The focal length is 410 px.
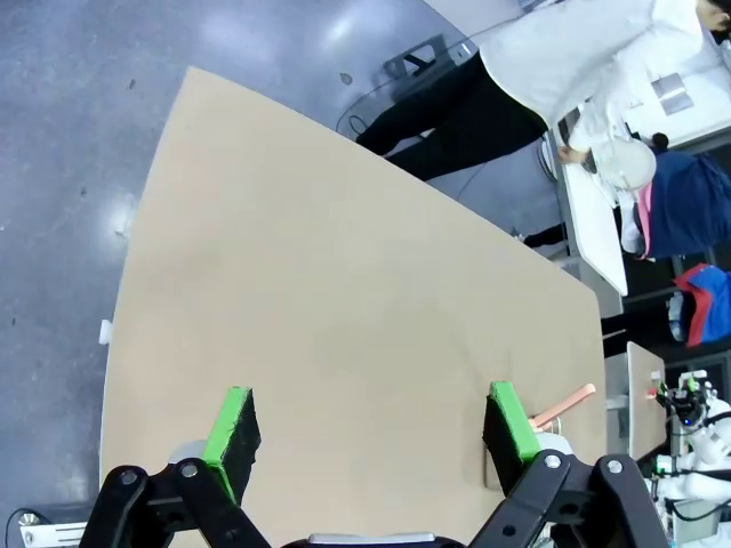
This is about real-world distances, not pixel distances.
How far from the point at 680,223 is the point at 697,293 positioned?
85.7cm

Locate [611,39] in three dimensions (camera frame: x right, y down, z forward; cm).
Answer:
(57.4, -56.1, 72.8)

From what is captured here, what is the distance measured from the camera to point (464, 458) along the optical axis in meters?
0.55

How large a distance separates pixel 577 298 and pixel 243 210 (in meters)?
0.89

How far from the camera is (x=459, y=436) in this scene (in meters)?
0.55

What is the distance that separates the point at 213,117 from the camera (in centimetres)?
40.3

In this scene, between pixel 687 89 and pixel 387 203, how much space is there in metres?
5.02

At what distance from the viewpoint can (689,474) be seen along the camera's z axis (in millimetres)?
1326

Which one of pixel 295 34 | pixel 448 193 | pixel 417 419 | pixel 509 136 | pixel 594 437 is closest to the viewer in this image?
pixel 417 419

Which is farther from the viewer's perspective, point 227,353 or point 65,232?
point 65,232

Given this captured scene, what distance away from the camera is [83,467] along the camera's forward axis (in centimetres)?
83.3

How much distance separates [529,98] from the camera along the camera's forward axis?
94.9 centimetres

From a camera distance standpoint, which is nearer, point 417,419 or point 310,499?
point 310,499

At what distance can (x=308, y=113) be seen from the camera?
5.370 feet

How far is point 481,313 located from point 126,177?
3.500 ft

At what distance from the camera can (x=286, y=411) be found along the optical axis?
38.7cm

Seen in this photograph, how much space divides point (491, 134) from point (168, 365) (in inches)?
41.06

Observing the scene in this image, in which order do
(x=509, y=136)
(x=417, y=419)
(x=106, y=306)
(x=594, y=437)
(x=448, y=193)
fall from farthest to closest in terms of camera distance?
(x=448, y=193) > (x=509, y=136) > (x=106, y=306) > (x=594, y=437) > (x=417, y=419)

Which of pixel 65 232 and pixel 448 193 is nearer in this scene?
pixel 65 232

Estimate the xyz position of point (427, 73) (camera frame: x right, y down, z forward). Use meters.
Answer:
(0.339, -1.118, 2.041)

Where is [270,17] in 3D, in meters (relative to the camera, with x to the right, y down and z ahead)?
(-0.436, -1.206, 1.608)

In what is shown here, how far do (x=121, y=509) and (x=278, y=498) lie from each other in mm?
322

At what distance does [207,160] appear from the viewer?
389 millimetres
